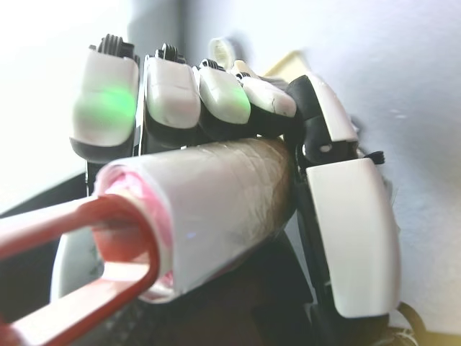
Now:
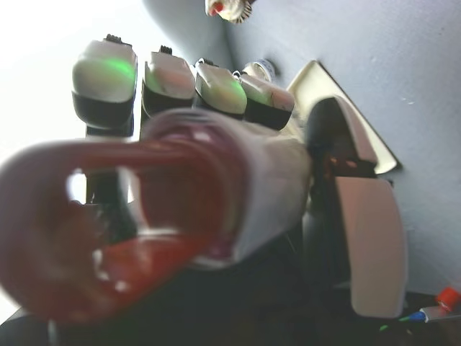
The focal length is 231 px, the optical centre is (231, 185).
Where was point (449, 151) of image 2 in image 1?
[424, 175]
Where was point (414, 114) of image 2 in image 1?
[400, 132]
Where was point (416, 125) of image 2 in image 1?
[398, 144]
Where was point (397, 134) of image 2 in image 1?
[371, 152]
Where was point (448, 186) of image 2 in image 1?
[408, 213]
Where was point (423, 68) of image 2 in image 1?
[429, 79]
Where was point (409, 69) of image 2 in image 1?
[413, 78]
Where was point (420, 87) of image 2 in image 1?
[418, 101]
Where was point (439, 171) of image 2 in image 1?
[404, 197]
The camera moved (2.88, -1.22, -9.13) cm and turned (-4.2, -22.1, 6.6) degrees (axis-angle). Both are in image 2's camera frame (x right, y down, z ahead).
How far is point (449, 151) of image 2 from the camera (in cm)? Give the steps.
Same point in image 1: (424, 175)
Lens distortion: too large to triangulate
Estimated depth ≈ 21.4 cm
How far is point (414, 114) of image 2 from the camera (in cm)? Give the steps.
Same point in image 1: (400, 132)
Lens distortion: too large to triangulate
Estimated depth ≈ 21.7 cm
